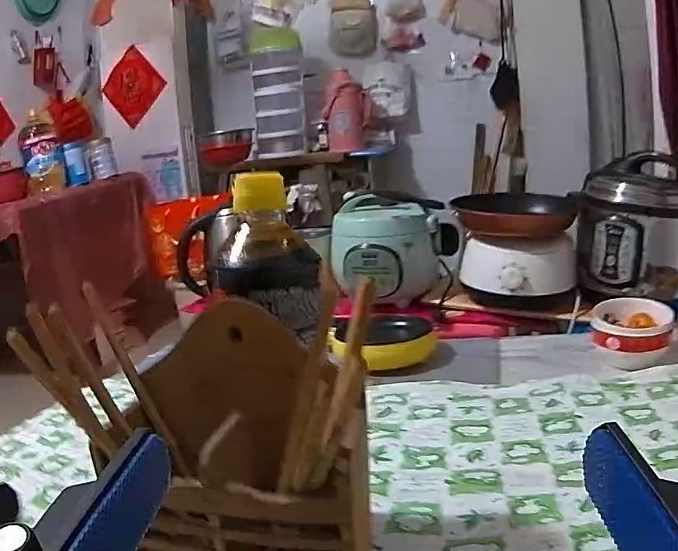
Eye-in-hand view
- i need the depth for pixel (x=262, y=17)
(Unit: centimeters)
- Around 238.9 centimeters.
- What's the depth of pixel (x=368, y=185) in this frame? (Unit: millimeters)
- Roughly 2220 millimeters from the viewpoint.
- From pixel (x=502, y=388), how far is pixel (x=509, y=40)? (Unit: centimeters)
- About 204.2 centimeters.
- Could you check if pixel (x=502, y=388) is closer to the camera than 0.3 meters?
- nope
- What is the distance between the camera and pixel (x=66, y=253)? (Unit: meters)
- I'd say 1.695 meters.
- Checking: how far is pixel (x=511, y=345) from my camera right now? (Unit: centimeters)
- Somewhere near 73.8 centimeters.
